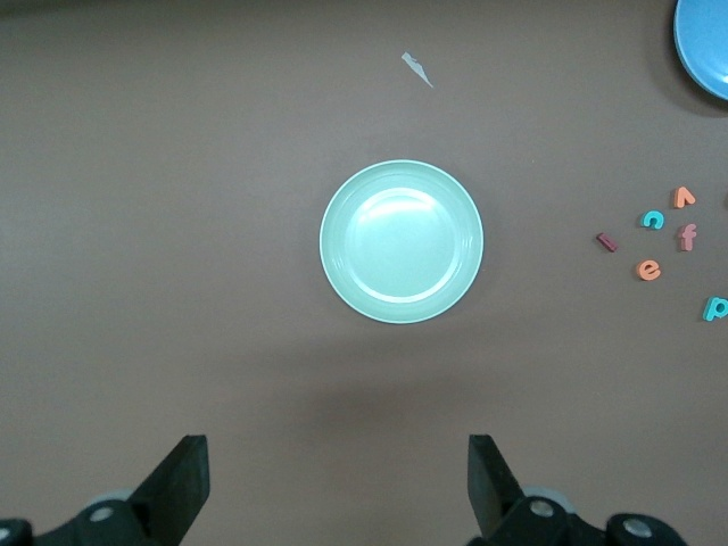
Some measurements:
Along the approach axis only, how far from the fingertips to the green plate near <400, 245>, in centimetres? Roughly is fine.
Approximately 39 centimetres.
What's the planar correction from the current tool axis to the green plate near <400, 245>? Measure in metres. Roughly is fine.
It's 0.05 metres to the right and 0.07 metres up.
